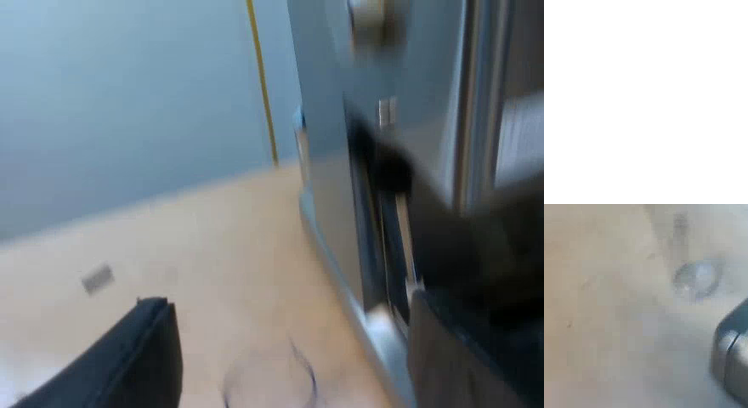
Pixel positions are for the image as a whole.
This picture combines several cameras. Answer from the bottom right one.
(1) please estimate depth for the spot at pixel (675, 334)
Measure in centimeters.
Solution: ~46.9 cm
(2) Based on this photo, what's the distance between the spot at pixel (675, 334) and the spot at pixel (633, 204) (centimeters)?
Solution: ~17.2 cm
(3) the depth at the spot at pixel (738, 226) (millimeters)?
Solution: ~530 mm
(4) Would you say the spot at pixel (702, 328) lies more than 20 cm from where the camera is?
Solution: yes
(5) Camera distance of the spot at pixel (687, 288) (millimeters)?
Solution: ~485 mm
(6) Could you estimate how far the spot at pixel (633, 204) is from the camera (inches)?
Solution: ~22.9 in
